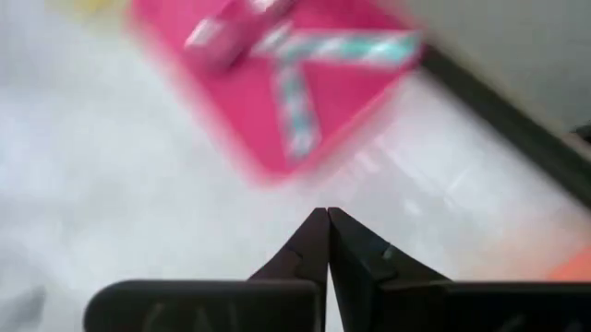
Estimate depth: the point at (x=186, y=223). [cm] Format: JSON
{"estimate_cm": 27.2}

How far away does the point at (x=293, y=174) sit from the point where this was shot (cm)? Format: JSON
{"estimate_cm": 24.5}

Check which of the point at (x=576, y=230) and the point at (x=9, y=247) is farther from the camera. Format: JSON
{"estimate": "point at (x=9, y=247)"}

